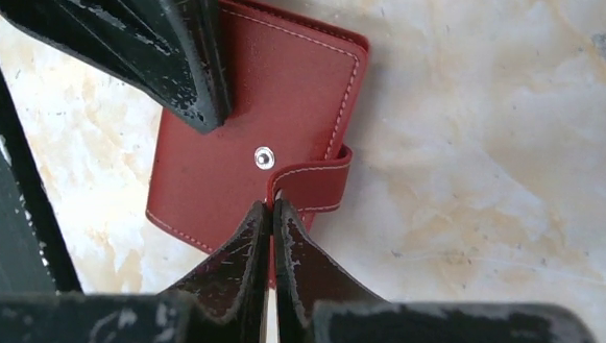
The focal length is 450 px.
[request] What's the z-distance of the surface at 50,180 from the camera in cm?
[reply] Approx. 24.3 centimeters
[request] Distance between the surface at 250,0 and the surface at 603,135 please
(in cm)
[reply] Approx. 12.9 centimeters
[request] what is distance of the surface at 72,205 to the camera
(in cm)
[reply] Approx. 24.2 centimeters
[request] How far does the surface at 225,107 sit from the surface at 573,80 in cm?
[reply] Approx. 11.5 centimeters
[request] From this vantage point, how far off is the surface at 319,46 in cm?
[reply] Approx. 14.8 centimeters
